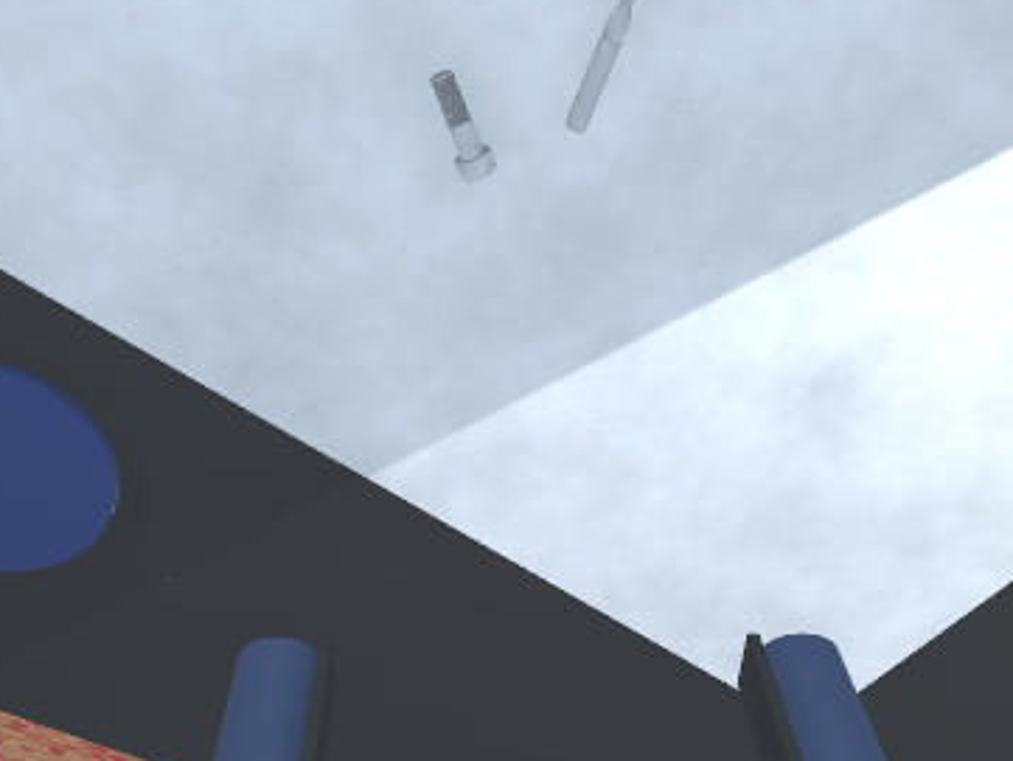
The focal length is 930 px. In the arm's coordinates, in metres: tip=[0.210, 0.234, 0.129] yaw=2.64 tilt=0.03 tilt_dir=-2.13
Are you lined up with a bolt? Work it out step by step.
Bolt: pixel (461, 130)
Spot straight below the gripper: (488, 157)
Gap right in the picture ≈ -0.008 m
Gap up in the picture ≈ 0.009 m
Picture right, in the arm's axes = (cos(yaw), sin(yaw)) = (cos(2.64), sin(2.64)) = (-0.877, 0.481)
Picture up, in the arm's axes = (-sin(yaw), cos(yaw)) = (-0.481, -0.877)
Move = gap right × picture right + gap up × picture up = -0.008 × (-0.877, 0.481) + 0.009 × (-0.481, -0.877) = (0.003, -0.012) m
Target = tip + move = (0.210, 0.234) + (0.003, -0.012) = (0.213, 0.222) m
Length of the move = √(0.003² + (-0.012)²) = 0.012 m
Lined up (within 0.02 m)? 0.012 < 0.02, so yes
